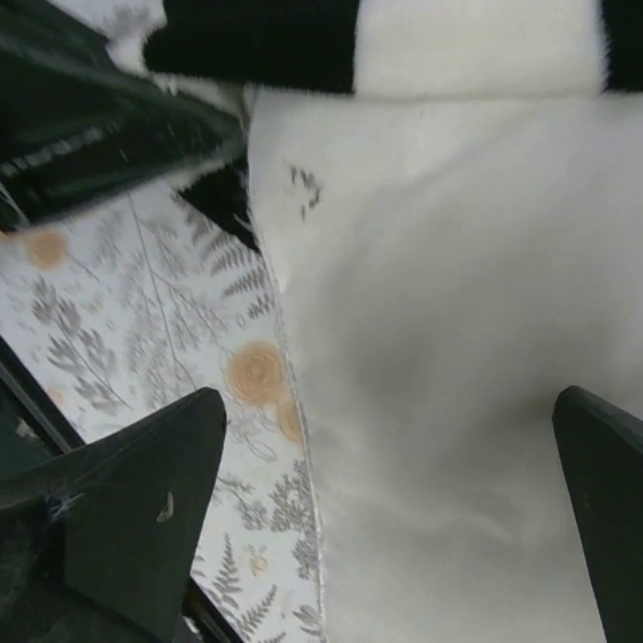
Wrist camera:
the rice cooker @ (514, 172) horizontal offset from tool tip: rice cooker not found
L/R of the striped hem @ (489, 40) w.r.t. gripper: right
